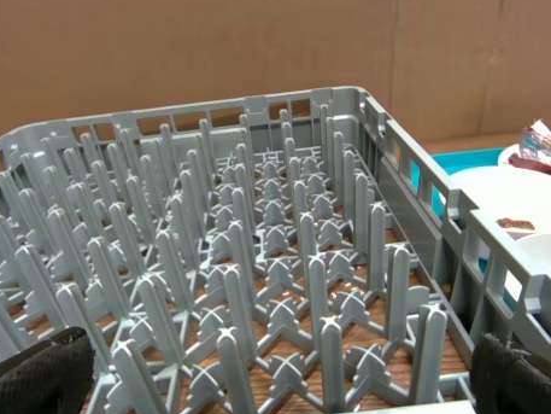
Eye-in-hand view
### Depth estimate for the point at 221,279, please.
~35.1 centimeters

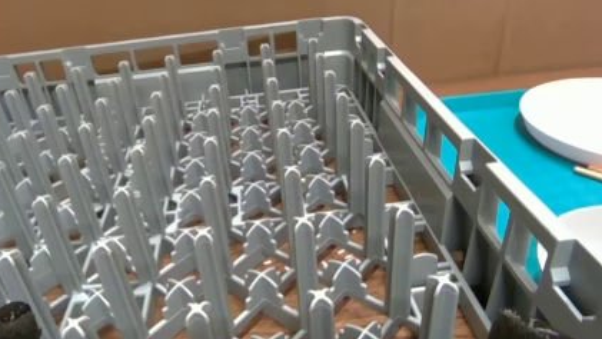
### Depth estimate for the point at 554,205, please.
~38.9 centimeters

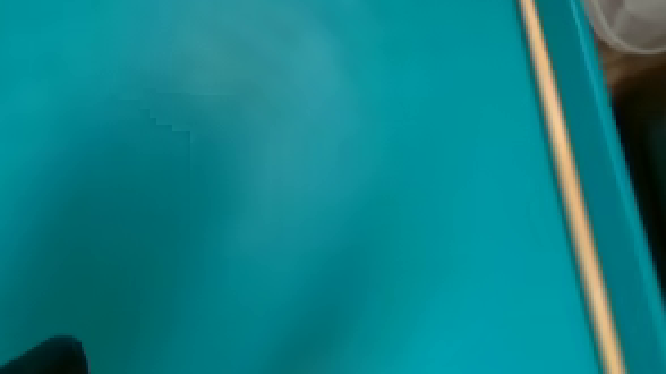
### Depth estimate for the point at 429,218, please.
~27.4 centimeters

